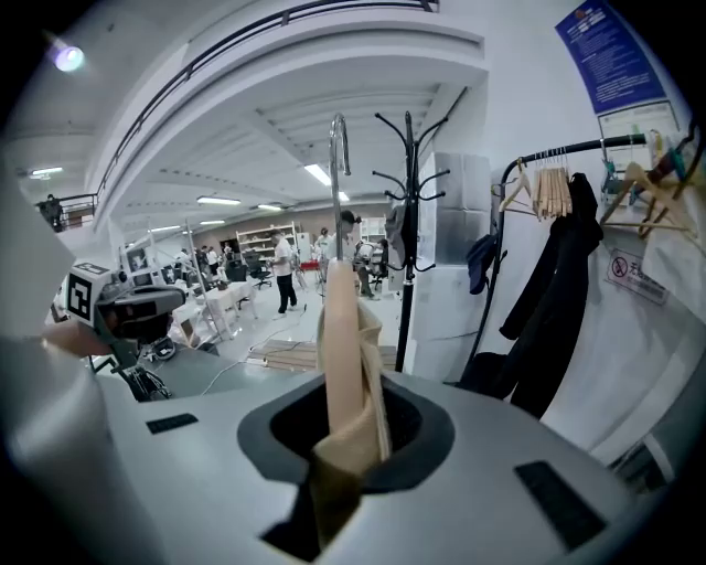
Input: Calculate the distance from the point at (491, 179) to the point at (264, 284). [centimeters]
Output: About 592.4 cm
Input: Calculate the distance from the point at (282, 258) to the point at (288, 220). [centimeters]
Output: About 282.8 cm
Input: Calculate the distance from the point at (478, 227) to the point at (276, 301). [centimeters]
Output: About 398.4 cm
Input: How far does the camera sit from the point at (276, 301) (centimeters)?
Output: About 377.4 cm
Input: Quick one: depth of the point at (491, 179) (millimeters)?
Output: About 729 mm
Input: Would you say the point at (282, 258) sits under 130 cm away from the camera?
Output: Nope
